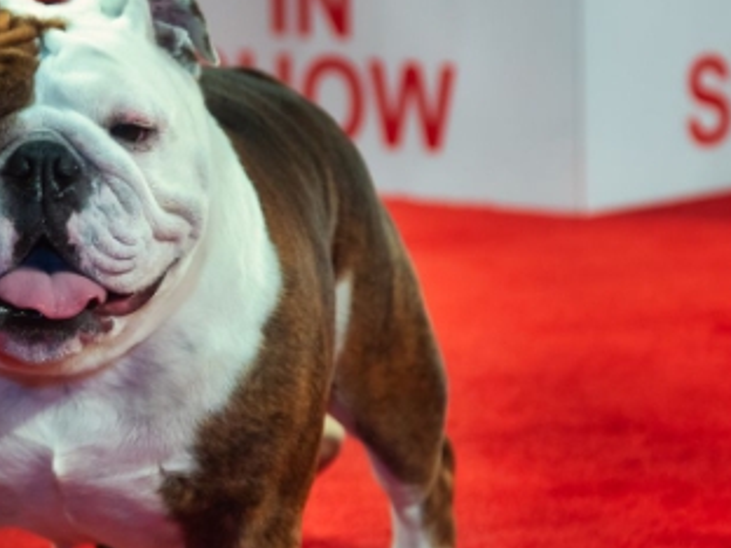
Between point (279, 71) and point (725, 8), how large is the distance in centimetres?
114

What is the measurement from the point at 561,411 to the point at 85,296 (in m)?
1.96

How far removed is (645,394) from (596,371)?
0.18 metres

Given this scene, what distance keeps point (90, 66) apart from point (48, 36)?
2.5 inches

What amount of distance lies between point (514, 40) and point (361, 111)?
465 mm

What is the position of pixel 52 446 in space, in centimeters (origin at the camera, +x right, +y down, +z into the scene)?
(-30, 16, 223)

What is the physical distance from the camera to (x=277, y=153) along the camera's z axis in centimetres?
256

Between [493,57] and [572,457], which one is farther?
[493,57]

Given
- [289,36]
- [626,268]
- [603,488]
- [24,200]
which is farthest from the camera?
[289,36]

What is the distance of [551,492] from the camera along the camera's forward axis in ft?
11.6

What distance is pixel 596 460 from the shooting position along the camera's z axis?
3.69 metres

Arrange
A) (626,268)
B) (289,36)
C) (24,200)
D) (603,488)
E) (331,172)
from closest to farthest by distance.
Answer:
(24,200)
(331,172)
(603,488)
(626,268)
(289,36)

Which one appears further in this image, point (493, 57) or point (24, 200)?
point (493, 57)

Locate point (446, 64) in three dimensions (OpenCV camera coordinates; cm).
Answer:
(20, -52, 592)

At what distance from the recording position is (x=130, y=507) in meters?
2.28

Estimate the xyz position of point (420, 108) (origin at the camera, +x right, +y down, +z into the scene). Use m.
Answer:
(0.14, -0.42, 5.97)

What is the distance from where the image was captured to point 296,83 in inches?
240

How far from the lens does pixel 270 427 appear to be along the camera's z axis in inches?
90.5

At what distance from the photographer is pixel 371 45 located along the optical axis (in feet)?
19.7

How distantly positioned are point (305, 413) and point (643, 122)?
364 cm

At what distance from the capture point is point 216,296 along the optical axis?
226 centimetres

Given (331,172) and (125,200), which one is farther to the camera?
(331,172)

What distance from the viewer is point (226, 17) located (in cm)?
616
